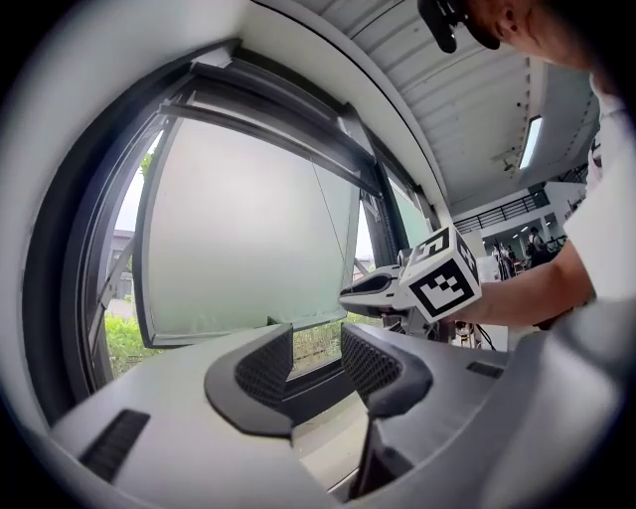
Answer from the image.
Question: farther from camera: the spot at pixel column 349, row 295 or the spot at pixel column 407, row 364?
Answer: The spot at pixel column 349, row 295 is further.

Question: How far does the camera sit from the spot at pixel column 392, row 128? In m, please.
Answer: The depth is 1.097 m.

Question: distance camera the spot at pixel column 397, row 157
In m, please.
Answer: Depth: 1.461 m.

